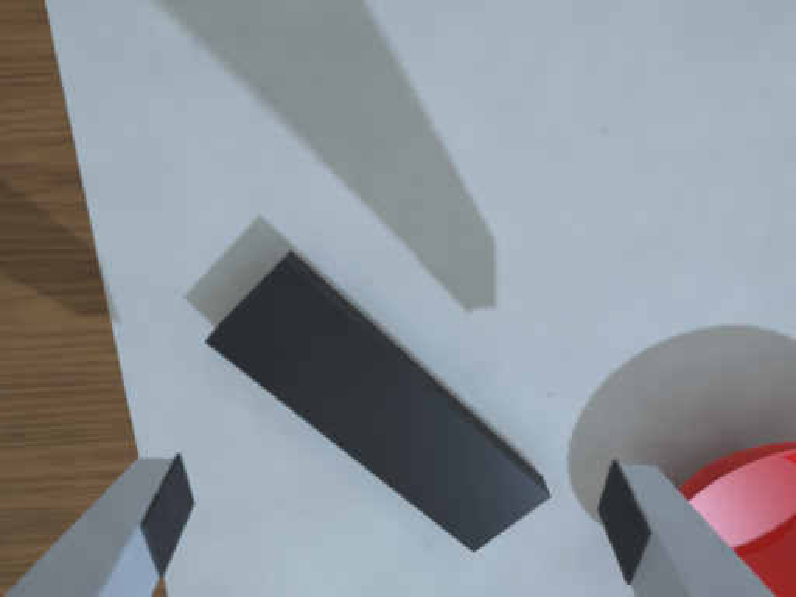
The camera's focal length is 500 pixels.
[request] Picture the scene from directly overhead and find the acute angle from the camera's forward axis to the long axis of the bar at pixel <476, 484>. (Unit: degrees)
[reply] 41
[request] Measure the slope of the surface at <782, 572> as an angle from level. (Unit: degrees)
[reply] 43
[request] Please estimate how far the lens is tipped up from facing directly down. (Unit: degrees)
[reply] 21
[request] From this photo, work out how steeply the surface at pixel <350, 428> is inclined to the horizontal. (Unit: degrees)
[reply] 0
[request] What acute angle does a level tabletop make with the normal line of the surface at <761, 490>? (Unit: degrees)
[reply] 90
